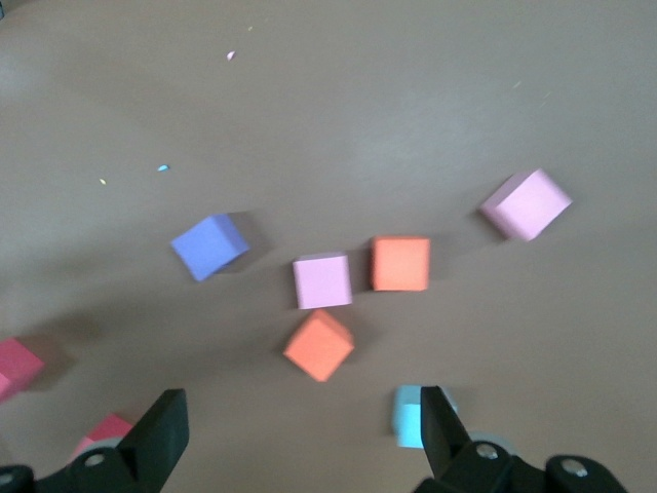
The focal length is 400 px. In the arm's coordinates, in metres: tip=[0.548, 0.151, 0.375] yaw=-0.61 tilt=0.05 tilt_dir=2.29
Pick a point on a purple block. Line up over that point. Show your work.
Purple block: pixel (320, 274)
Where the gripper would land: (333, 270)
Offset right in the picture ≈ -0.015 m
Offset up in the picture ≈ -0.006 m
Picture right, in the arm's axes = (cos(yaw), sin(yaw)) = (cos(-0.61), sin(-0.61)) = (0.820, -0.573)
Picture up, in the arm's axes = (-sin(yaw), cos(yaw)) = (0.573, 0.820)
Move = offset right · picture right + offset up · picture up = -0.015 · (0.820, -0.573) + (-0.006) · (0.573, 0.820) = (-0.016, 0.004) m
Goal = tip + move = (0.548, 0.151) + (-0.016, 0.004) = (0.532, 0.155) m
Distance to move = √((-0.016)² + 0.004²) = 0.016 m
Lined up before moving (within 0.02 m)? 0.016 < 0.02, so yes
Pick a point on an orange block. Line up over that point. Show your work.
Orange block: pixel (322, 341)
Where the gripper would land: (333, 270)
Offset right in the picture ≈ -0.014 m
Offset up in the picture ≈ -0.090 m
Picture right, in the arm's axes = (cos(yaw), sin(yaw)) = (cos(-0.61), sin(-0.61)) = (0.820, -0.573)
Picture up, in the arm's axes = (-sin(yaw), cos(yaw)) = (0.573, 0.820)
Move = offset right · picture right + offset up · picture up = -0.014 · (0.820, -0.573) + (-0.090) · (0.573, 0.820) = (-0.063, -0.066) m
Goal = tip + move = (0.548, 0.151) + (-0.063, -0.066) = (0.485, 0.085) m
Distance to move = √((-0.063)² + (-0.066)²) = 0.091 m
Lined up before moving (within 0.02 m)? 0.091 ≥ 0.02, so no
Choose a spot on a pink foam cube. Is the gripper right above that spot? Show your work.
Pink foam cube: pixel (530, 200)
Where the gripper would land: (333, 270)
Offset right in the picture ≈ 0.234 m
Offset up in the picture ≈ 0.082 m
Picture right, in the arm's axes = (cos(yaw), sin(yaw)) = (cos(-0.61), sin(-0.61)) = (0.820, -0.573)
Picture up, in the arm's axes = (-sin(yaw), cos(yaw)) = (0.573, 0.820)
Move = offset right · picture right + offset up · picture up = 0.234 · (0.820, -0.573) + 0.082 · (0.573, 0.820) = (0.239, -0.067) m
Goal = tip + move = (0.548, 0.151) + (0.239, -0.067) = (0.787, 0.084) m
Distance to move = √(0.239² + (-0.067)²) = 0.248 m
Lined up (within 0.02 m)? 0.248 ≥ 0.02, so no
